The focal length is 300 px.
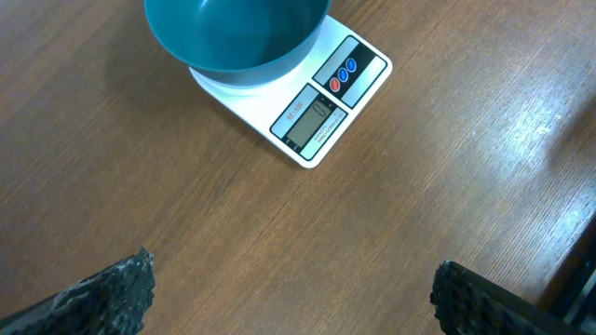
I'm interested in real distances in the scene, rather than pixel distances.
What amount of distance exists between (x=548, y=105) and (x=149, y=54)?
464 mm

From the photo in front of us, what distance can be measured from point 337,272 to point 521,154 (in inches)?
9.04

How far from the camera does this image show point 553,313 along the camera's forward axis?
0.912ft

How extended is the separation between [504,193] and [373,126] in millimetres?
149

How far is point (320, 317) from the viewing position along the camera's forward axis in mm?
296

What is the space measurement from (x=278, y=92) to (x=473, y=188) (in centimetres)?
22.7

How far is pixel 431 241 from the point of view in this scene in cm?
30.4

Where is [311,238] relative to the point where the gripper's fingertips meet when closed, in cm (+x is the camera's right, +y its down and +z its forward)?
(1.4, 3.9, 21.8)

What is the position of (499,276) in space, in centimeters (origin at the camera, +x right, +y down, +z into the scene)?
(19.6, 10.6, 29.2)

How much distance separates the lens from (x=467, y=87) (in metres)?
0.334

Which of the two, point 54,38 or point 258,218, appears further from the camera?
point 54,38

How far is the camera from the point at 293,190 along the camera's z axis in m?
0.325

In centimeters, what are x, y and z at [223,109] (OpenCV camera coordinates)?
(-8.6, -6.8, 35.0)

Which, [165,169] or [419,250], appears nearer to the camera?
[419,250]

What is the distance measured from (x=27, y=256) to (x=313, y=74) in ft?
1.225

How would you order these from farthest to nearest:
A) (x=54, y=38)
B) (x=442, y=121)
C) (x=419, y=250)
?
1. (x=54, y=38)
2. (x=442, y=121)
3. (x=419, y=250)

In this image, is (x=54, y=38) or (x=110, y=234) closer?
(x=110, y=234)

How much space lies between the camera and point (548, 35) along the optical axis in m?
0.340

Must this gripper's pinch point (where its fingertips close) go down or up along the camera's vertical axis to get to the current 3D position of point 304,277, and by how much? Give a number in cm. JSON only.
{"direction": "down", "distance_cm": 7.7}

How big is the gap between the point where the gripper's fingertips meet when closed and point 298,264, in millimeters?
223

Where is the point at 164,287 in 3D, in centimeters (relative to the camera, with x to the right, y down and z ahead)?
(-14.0, 12.4, 31.3)

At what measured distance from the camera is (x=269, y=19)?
32.7cm

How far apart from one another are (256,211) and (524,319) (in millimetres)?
277

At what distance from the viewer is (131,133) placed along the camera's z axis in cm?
35.3

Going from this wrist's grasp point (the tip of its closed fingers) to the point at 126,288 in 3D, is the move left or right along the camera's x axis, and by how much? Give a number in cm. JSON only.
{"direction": "left", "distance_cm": 4.5}

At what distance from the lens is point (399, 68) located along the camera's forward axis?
1.131 feet

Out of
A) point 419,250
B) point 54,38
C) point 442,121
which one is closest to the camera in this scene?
point 419,250
